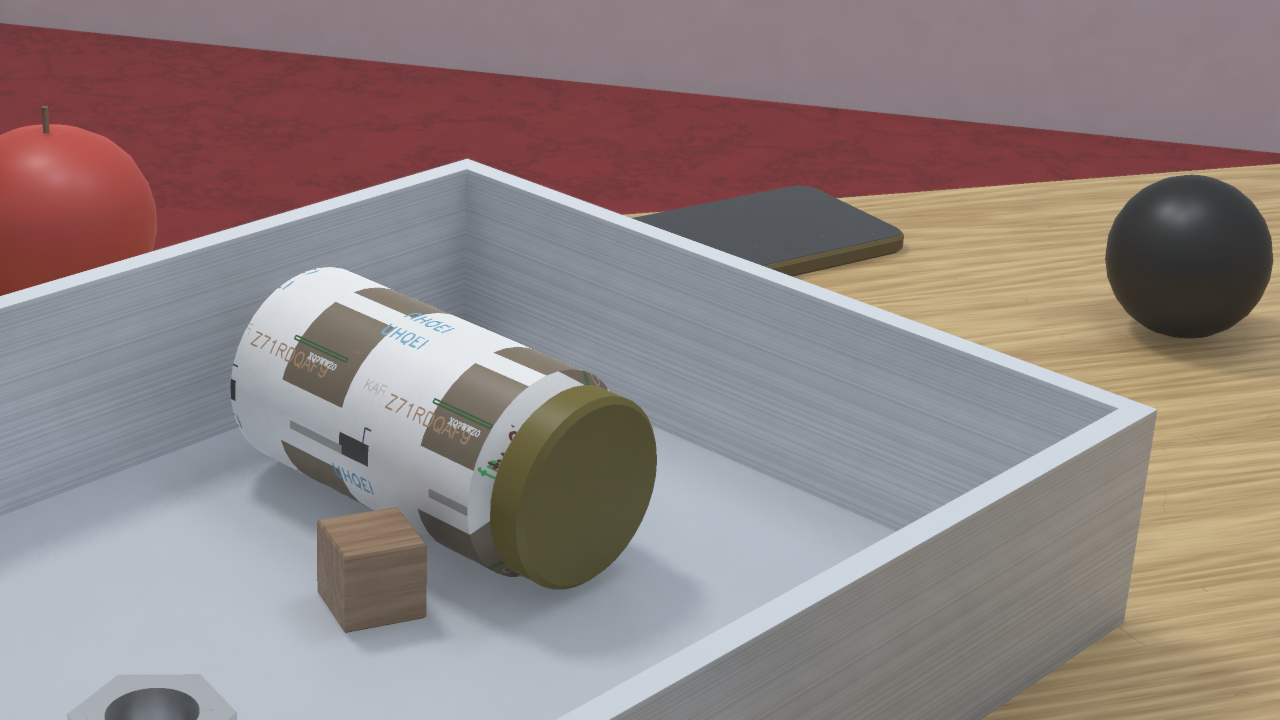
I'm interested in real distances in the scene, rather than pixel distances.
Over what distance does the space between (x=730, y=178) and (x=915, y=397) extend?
3215mm

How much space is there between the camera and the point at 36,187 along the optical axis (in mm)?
854

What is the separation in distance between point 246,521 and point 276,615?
0.203 ft

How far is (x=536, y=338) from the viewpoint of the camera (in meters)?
0.860

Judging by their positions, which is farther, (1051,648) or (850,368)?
(850,368)

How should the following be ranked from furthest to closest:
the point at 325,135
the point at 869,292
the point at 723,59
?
the point at 723,59
the point at 325,135
the point at 869,292

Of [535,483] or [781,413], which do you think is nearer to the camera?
[535,483]

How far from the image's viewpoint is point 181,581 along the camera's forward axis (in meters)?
0.712

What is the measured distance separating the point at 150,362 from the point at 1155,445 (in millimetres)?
365

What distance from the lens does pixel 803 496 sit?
2.578ft

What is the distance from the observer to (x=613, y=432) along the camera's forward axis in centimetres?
70.1

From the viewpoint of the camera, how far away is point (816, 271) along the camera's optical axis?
987 millimetres

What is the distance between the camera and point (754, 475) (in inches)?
31.43

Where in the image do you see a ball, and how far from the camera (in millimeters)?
(1189, 256), 899 millimeters

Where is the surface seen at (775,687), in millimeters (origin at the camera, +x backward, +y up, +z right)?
(-573, -82, 34)

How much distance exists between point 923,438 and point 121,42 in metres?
3.964

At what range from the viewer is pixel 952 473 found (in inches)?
29.24

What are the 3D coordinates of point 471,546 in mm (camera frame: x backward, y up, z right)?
(-700, -57, -52)
